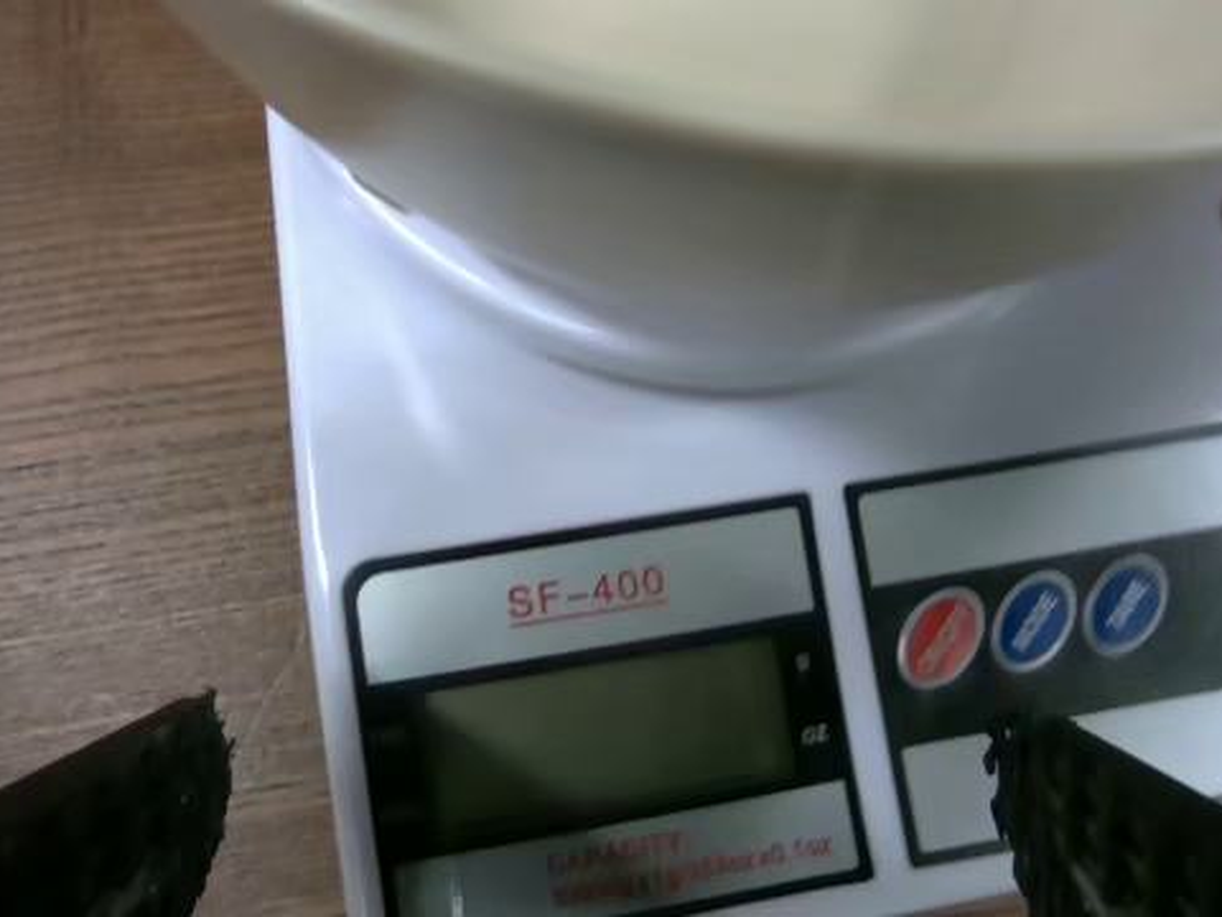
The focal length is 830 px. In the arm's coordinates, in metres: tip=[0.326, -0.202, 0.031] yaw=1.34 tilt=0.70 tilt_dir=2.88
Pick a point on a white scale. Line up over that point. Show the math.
White scale: at (688, 607)
Where the gripper would land: (619, 738)
Error right in the picture ~ 0.010 m
Error up in the picture ~ 0.018 m
Picture right, in the arm's axes = (cos(yaw), sin(yaw)) = (cos(1.34), sin(1.34)) = (0.229, 0.973)
Picture up, in the arm's axes = (-sin(yaw), cos(yaw)) = (-0.973, 0.229)
Move = error right * picture right + error up * picture up = 0.010 * (0.229, 0.973) + 0.018 * (-0.973, 0.229) = (-0.015, 0.014) m
Goal = tip + move = (0.326, -0.202) + (-0.015, 0.014) = (0.311, -0.188) m
Length of the move = sqrt((-0.015)**2 + 0.014**2) = 0.021 m
Lined up already (within 0.02 m)? 0.021 >= 0.02, so no
